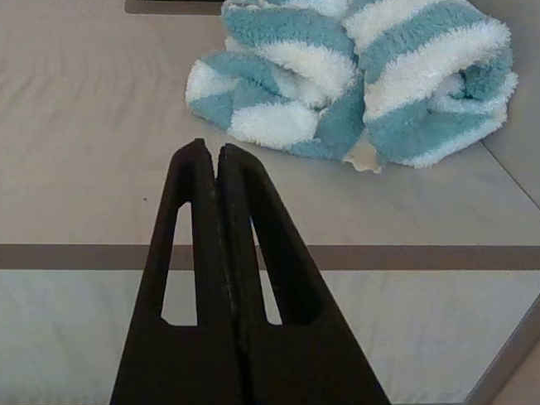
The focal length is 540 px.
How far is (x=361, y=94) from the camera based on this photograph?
362 mm

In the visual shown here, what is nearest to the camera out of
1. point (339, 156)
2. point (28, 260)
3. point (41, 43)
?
point (28, 260)

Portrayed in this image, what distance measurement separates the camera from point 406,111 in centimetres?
32.2

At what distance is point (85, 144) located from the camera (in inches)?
14.63

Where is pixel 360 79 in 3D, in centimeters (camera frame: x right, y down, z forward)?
(5.8, -8.1, 36.3)

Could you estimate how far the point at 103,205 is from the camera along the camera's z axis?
1.070ft

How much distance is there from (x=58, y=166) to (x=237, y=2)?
0.173 m

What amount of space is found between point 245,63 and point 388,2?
102 millimetres

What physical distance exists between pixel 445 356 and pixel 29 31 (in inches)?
18.67

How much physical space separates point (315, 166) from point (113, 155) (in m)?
0.142

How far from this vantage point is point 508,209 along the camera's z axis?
14.80 inches

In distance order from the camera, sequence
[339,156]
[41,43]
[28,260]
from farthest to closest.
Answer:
1. [41,43]
2. [339,156]
3. [28,260]

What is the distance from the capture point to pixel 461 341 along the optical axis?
15.76 inches

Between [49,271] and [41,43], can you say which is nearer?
[49,271]

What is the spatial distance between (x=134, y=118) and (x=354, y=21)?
17.5cm

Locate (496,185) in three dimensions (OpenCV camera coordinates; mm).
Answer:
(152, -12, 394)

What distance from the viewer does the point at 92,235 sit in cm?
30.4

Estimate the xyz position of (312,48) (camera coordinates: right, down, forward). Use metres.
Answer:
(0.027, -0.101, 0.356)

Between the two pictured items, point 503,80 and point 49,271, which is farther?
point 503,80

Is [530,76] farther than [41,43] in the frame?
No

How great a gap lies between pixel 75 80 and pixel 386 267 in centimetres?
29.7

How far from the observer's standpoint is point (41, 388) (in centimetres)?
37.0

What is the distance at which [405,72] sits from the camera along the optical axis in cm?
31.9
